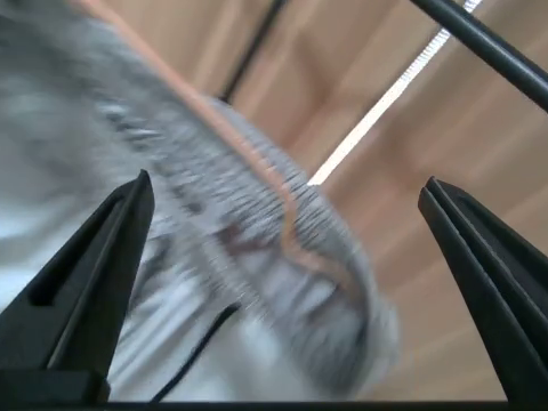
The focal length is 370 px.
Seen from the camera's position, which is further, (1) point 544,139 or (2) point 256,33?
(2) point 256,33

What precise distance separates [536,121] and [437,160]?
142mm

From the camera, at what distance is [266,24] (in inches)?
29.13

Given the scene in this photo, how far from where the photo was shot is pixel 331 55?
2.148ft

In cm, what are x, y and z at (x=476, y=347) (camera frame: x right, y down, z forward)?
(37.2, 26.2, 69.3)

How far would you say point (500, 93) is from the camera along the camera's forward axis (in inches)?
21.93

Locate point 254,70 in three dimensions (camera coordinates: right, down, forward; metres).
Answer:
(-0.044, -0.291, 0.802)

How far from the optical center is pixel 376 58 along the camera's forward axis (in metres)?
0.615

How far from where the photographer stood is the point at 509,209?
0.591m

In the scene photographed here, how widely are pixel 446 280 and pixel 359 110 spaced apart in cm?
35.0

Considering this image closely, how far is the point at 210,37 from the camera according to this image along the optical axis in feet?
2.614

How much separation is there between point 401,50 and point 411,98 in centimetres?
7.6

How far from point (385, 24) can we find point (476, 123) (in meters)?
0.210

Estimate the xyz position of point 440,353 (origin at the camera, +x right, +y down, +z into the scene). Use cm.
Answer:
(32.7, 29.2, 74.2)

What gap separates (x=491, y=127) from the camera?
577mm

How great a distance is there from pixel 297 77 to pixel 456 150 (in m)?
0.310

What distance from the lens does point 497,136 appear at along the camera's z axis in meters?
0.575

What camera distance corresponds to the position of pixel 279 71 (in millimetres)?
744

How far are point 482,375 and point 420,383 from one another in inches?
5.06
